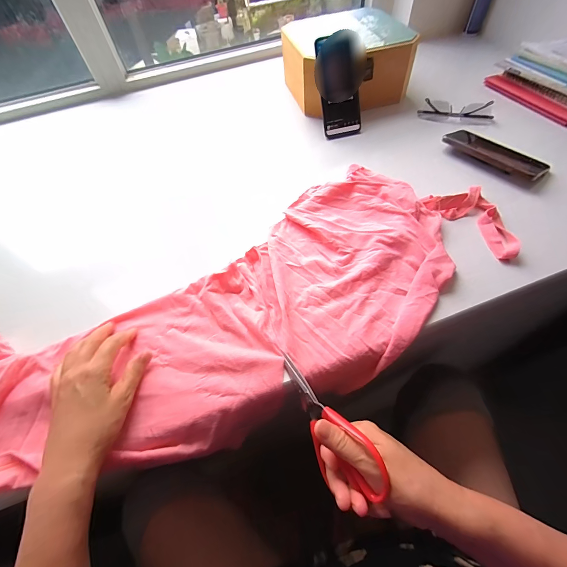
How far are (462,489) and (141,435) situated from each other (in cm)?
30.4

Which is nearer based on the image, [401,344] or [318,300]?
[401,344]

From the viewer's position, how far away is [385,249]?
1.321 ft

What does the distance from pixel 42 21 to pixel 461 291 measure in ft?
5.966

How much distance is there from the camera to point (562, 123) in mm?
567

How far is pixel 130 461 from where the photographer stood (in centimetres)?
29.3

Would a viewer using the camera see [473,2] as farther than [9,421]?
Yes

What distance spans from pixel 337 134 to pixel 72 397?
1.999 ft

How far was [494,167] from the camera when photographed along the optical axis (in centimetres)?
50.6

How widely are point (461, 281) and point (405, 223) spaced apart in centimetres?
10.8

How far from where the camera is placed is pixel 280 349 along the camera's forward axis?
344 millimetres

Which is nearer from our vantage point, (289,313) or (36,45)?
(289,313)

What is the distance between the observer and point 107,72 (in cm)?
76.6

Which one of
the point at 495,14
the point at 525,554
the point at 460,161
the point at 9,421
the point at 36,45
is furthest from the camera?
the point at 36,45

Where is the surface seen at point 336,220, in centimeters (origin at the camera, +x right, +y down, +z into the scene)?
(8.3, -10.0, 46.5)

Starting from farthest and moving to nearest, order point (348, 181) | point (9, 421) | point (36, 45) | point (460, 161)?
point (36, 45) > point (460, 161) > point (348, 181) > point (9, 421)

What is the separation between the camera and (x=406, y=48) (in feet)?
1.902

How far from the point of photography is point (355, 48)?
1.757ft

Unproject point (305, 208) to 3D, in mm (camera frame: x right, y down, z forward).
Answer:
(35, -122, 481)

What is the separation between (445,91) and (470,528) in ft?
4.040

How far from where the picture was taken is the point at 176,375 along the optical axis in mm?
343

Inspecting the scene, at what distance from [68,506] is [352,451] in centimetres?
23.6

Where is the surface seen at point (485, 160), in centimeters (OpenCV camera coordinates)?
(35.1, -21.4, 51.1)
